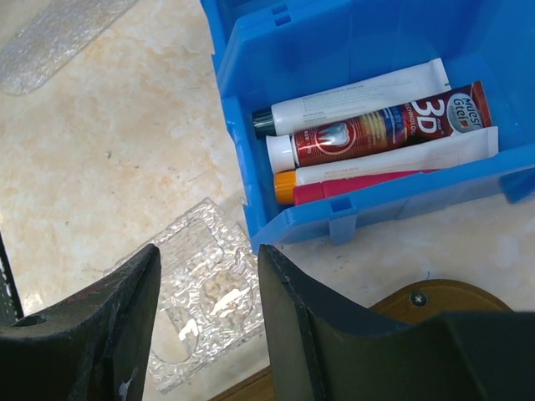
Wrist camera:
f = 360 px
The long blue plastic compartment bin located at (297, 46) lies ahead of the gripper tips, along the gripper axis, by 19 centimetres.
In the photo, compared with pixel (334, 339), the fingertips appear higher.
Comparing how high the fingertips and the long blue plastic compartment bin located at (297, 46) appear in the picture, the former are lower.
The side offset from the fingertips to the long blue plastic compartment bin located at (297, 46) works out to 6 centimetres to the right.
